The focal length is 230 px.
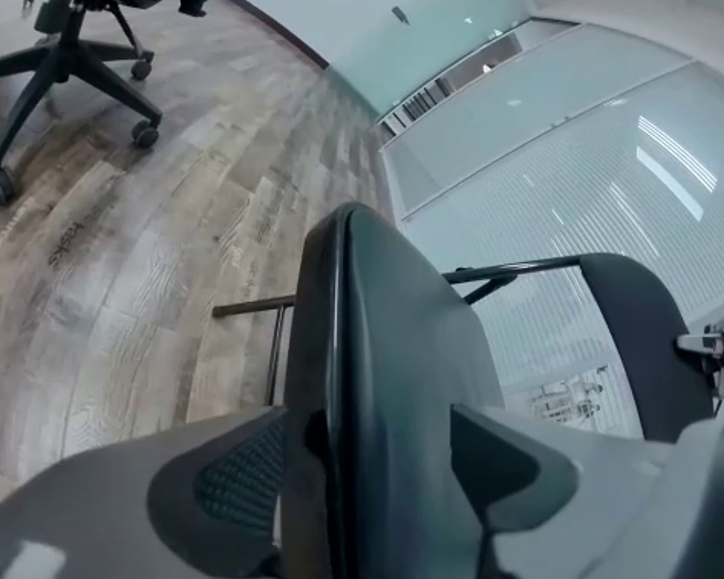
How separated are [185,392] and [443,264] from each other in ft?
3.450

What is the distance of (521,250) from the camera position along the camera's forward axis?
80.3cm

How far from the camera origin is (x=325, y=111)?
1.361 m

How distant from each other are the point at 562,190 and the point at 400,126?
7.538 feet

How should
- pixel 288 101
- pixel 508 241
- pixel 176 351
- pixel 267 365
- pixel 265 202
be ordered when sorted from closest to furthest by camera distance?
1. pixel 176 351
2. pixel 267 365
3. pixel 265 202
4. pixel 508 241
5. pixel 288 101

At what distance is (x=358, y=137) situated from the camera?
1.602 m

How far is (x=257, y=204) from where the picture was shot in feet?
2.032

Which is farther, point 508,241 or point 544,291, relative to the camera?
point 508,241

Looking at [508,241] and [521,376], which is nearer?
[521,376]

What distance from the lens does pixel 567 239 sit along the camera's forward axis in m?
0.676

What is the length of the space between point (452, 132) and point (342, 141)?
2.431 ft

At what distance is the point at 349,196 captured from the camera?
3.467 ft

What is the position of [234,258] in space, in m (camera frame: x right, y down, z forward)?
(-0.296, -0.075, 0.501)

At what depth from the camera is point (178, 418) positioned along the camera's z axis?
285 mm

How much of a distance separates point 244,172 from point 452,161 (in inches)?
45.89

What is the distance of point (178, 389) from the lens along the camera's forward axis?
308 mm

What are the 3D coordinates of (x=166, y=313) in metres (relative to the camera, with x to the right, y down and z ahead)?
(-0.351, 0.039, 0.343)

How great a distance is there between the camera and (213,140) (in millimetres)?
570

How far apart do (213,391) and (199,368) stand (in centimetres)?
4.8

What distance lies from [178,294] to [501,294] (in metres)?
0.989

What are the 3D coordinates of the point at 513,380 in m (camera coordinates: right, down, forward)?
(0.519, 0.310, 0.664)

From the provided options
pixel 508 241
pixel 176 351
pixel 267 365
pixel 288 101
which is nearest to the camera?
pixel 176 351

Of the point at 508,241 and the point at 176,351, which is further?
the point at 508,241
